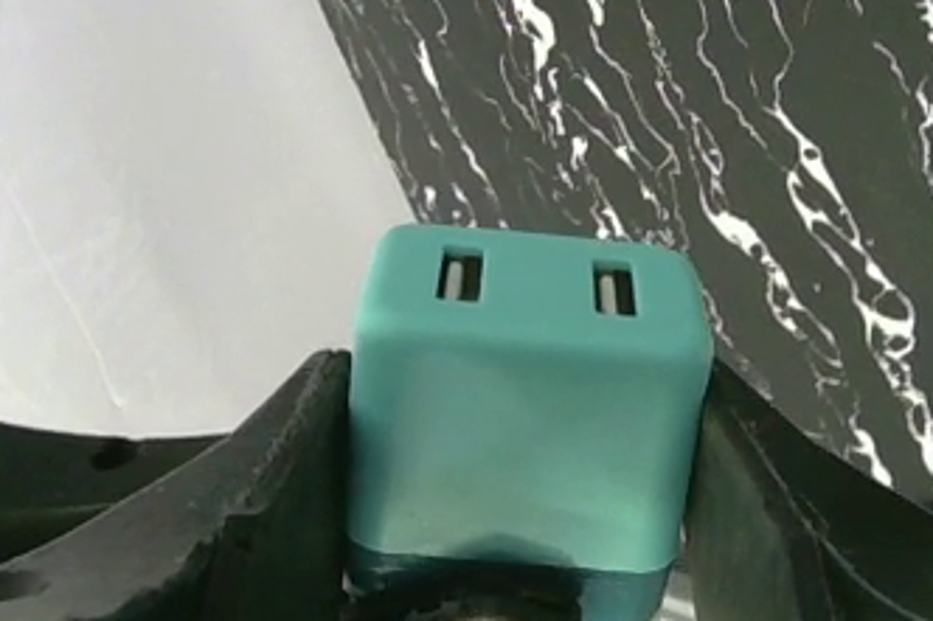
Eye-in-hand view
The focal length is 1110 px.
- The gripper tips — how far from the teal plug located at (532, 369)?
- My estimate: 1.2 inches.
